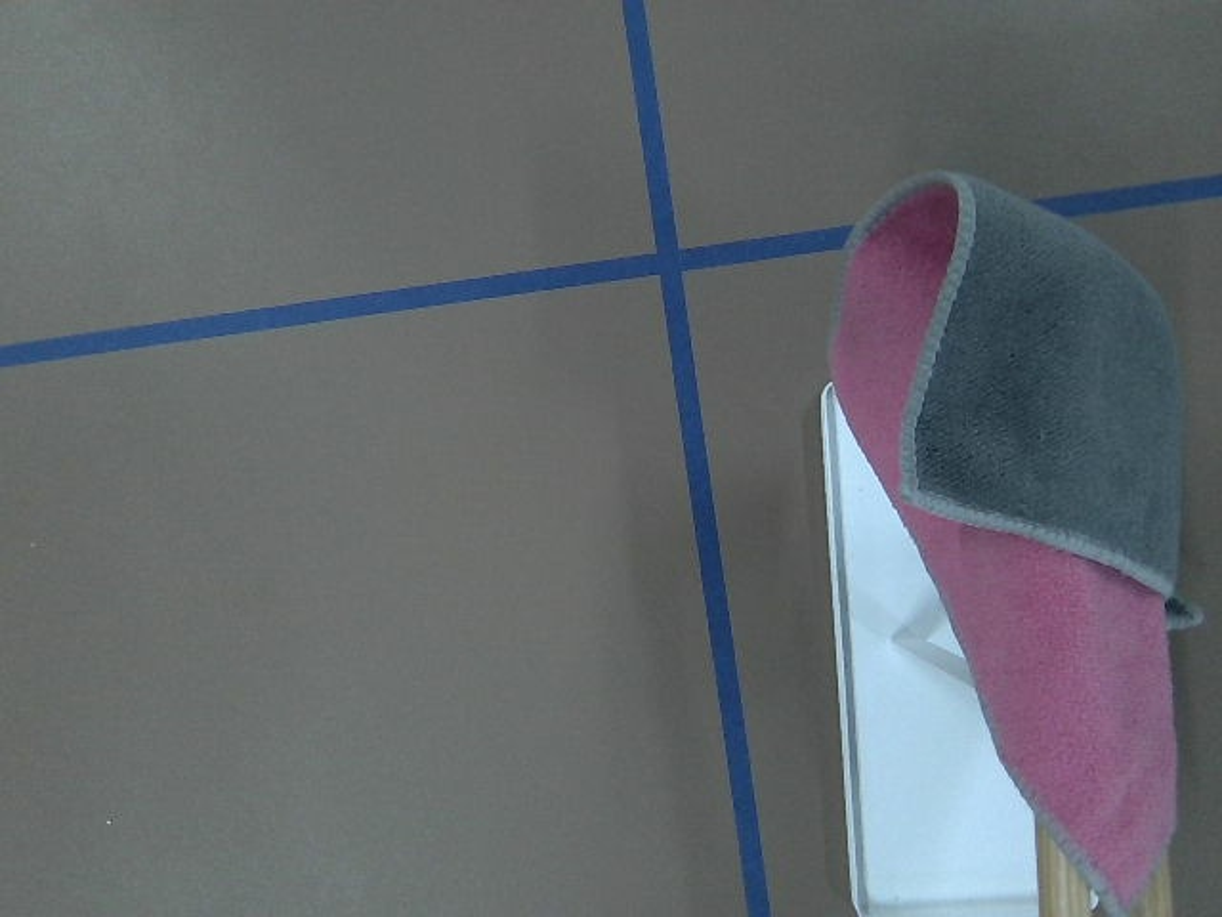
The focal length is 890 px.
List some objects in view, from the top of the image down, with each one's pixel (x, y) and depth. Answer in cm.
pink and gray cloth: [1009, 381], 26.1 cm
white plastic tray: [938, 828], 39.2 cm

